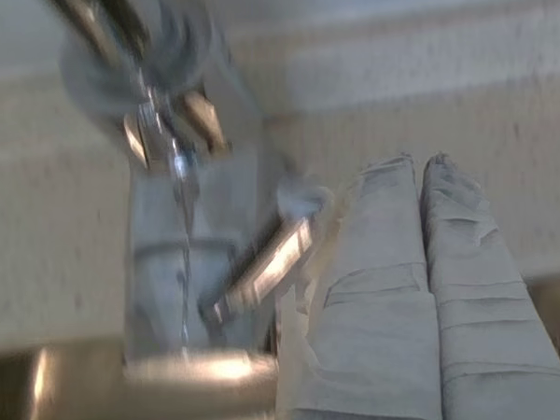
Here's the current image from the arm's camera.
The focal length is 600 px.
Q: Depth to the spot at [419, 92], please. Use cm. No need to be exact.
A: About 27 centimeters.
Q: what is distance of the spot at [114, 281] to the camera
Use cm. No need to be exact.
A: The spot at [114, 281] sits about 28 centimeters away.
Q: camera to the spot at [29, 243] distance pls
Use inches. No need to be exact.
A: I'd estimate 12 inches.
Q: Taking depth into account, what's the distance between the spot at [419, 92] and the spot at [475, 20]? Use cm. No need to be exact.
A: I get 4 centimeters.
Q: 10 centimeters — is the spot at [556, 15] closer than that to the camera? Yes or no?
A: no
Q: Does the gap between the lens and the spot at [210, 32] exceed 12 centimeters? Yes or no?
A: yes
